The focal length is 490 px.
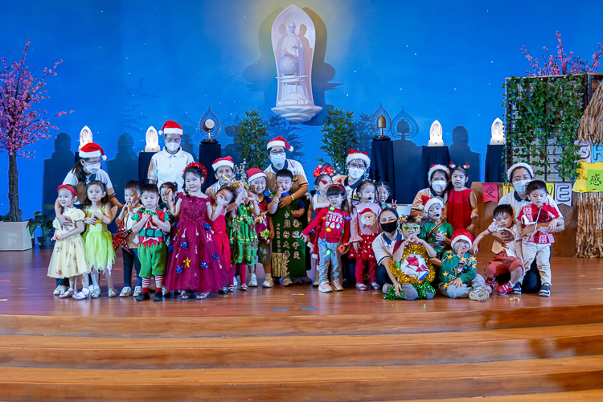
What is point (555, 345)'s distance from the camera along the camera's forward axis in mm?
3311

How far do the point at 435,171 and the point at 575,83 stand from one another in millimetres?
2754

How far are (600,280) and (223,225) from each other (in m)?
3.55

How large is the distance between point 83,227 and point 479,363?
3.26m

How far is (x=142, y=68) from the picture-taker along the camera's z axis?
8602 millimetres

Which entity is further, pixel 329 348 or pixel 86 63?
pixel 86 63

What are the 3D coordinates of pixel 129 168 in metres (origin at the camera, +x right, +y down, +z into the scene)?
(-3.01, -0.57, 8.59)

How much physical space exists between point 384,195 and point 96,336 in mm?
2676

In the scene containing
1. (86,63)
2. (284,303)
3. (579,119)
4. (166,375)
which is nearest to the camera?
(166,375)

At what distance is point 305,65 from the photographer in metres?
8.41

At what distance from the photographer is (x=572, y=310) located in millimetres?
3670

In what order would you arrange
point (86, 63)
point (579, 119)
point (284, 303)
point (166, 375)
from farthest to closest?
1. point (86, 63)
2. point (579, 119)
3. point (284, 303)
4. point (166, 375)

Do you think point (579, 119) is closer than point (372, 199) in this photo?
No

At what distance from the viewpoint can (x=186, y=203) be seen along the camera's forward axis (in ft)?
13.4

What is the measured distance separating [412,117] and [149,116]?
457cm

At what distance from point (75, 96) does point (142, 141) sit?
1.37 metres

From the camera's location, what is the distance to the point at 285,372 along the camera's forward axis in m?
3.05

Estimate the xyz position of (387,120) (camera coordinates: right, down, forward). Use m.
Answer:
(1.49, -1.40, 8.50)

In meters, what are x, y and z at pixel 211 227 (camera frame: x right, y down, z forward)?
(-0.77, 0.23, 4.20)

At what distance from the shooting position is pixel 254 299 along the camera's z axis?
13.4ft

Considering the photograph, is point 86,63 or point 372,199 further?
point 86,63

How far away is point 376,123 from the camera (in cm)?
841

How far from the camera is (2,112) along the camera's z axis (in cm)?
739
